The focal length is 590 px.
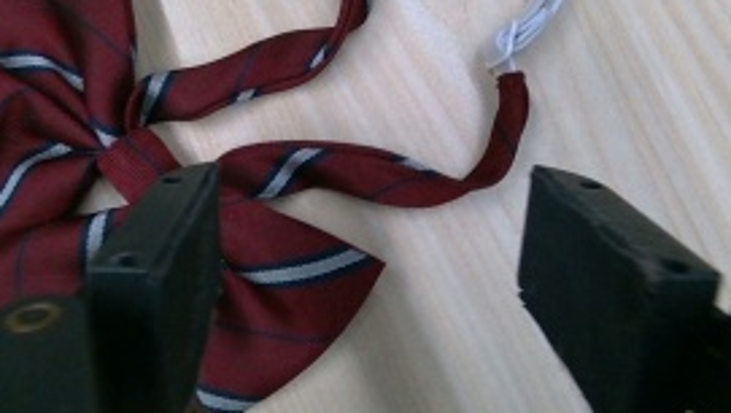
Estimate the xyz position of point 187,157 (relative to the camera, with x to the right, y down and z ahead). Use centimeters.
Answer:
(-4.8, -1.3, 15.2)

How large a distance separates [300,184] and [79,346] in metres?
0.096

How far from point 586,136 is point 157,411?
0.433 feet

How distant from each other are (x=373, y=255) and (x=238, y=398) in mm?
50

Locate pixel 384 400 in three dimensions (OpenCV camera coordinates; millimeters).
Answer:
(4, 50, 156)

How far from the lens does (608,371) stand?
82 mm

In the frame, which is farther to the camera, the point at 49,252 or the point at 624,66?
the point at 624,66

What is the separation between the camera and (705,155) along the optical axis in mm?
166

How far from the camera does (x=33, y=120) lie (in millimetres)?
137

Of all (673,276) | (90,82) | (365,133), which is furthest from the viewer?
(365,133)

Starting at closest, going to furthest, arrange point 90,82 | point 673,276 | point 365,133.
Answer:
point 673,276 → point 90,82 → point 365,133

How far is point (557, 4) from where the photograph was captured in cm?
16.2

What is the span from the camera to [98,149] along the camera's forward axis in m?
0.138

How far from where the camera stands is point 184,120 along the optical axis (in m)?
0.150

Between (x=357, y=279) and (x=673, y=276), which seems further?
(x=357, y=279)

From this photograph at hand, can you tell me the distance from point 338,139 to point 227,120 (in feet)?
0.099

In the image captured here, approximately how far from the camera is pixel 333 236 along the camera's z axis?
144mm

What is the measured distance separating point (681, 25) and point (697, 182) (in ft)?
0.143

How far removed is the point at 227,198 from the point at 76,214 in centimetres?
4.3

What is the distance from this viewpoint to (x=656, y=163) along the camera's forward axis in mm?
165

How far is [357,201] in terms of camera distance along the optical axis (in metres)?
0.156

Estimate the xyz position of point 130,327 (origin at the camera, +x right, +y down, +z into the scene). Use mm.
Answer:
(-28, 14, 68)

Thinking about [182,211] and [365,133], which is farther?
[365,133]
